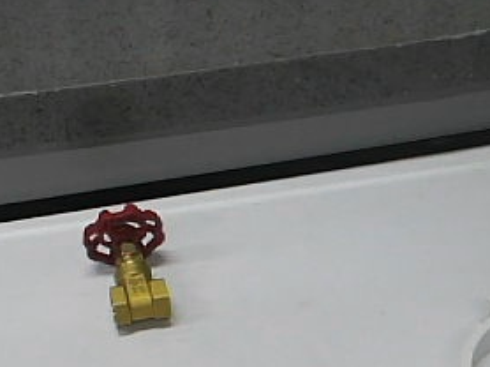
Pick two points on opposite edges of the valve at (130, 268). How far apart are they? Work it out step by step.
Actual size ≈ 7.1 cm
Edge pixels: (118, 211), (142, 320)
Size in pixels = √((142 - 118)² + (320 - 211)²) = 112 px
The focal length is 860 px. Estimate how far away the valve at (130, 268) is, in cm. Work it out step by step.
Depth = focal length · actual size / size in pixels = 860 · 7.1 / 112 = 54.5 cm
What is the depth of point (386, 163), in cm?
64.7
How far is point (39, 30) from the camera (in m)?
0.617
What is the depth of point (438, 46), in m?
0.589
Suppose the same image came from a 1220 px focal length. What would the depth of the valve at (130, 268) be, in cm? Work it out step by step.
Depth = focal length · actual size / size in pixels = 1220 · 7.1 / 112 = 77.3 cm
